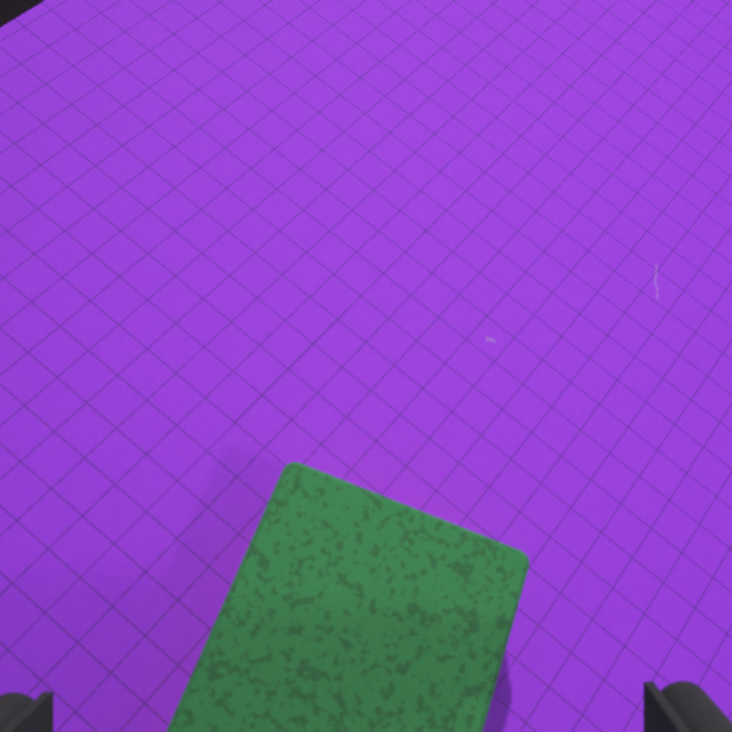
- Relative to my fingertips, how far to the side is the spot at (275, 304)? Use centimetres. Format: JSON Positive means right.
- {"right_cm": -2.5}
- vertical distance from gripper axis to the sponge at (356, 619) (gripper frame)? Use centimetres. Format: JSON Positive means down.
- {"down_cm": -0.8}
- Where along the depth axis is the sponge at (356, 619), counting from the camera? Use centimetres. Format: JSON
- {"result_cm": 16.4}
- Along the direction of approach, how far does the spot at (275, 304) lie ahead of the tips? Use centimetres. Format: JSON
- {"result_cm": 8.3}
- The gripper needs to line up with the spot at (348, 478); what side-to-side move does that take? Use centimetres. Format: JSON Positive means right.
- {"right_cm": -0.5}
